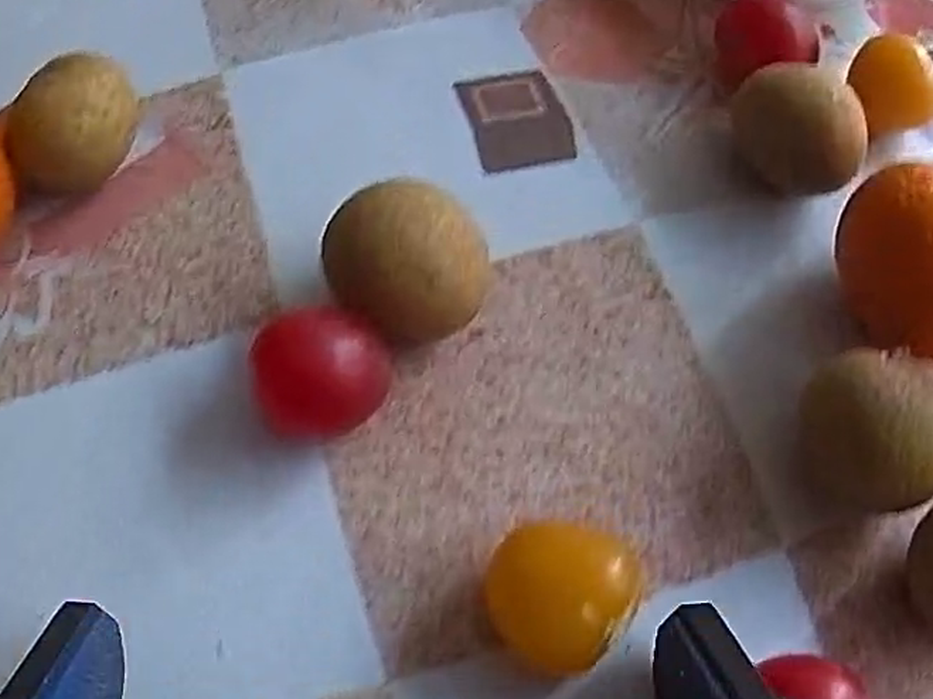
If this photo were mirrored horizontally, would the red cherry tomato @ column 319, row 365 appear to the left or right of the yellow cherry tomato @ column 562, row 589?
right
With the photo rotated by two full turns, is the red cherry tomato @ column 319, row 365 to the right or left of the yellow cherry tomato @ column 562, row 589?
left
